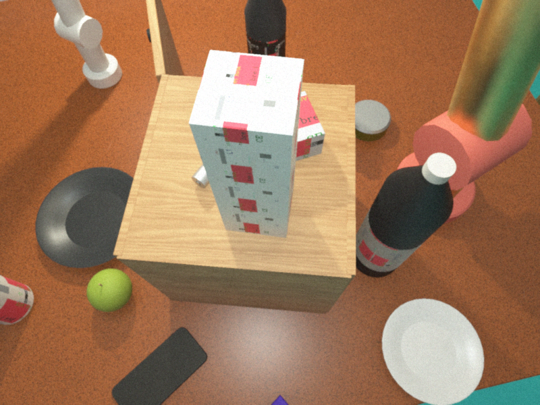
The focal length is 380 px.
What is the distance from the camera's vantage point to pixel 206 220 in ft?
1.482

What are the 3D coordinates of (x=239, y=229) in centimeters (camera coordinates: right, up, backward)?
(-3.4, -3.1, -43.8)

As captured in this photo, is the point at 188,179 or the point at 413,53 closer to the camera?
the point at 188,179

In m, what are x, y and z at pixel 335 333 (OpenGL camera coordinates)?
(0.107, -0.215, -0.633)

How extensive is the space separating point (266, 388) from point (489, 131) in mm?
495

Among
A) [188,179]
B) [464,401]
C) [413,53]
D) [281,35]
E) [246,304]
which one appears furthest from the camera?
[464,401]

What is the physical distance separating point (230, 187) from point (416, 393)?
45.8cm

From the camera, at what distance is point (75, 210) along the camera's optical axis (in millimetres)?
732

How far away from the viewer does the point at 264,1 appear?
25.52 inches

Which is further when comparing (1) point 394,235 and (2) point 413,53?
(2) point 413,53

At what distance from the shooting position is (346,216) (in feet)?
1.478

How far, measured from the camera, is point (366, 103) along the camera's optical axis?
787 mm

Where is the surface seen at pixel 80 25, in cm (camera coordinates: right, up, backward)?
(-35.6, 33.3, -72.4)

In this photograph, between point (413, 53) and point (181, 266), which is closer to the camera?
point (181, 266)

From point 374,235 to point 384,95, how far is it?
16.61 inches

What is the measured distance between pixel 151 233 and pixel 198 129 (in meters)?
0.218

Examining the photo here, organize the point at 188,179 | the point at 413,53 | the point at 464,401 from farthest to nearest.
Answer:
the point at 464,401 > the point at 413,53 > the point at 188,179

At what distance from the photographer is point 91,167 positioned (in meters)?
0.775

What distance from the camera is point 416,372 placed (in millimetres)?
602

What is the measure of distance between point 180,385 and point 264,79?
0.515 metres

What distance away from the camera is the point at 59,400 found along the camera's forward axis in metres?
0.599

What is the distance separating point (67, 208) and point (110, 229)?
9.8 cm

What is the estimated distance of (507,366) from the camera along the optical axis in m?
0.608
